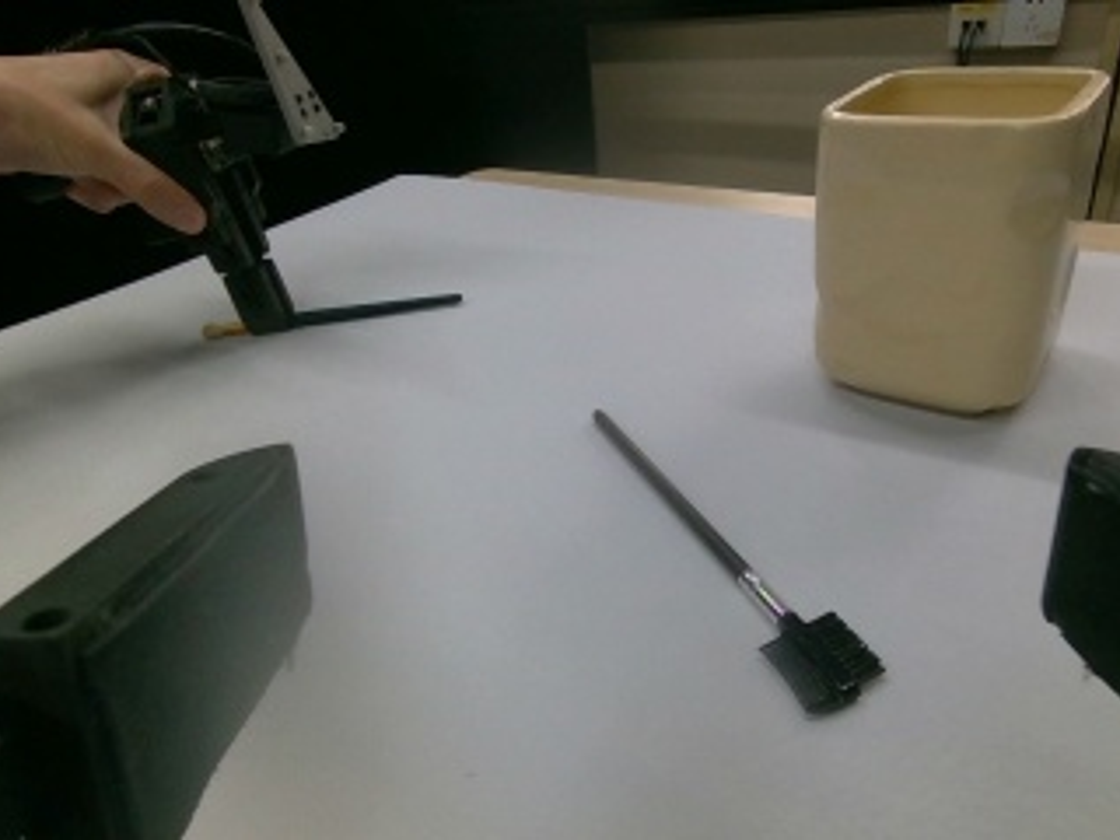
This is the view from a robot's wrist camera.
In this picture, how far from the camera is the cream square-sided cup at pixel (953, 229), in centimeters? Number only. 24.7
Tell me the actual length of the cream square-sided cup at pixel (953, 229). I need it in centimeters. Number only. 13.5
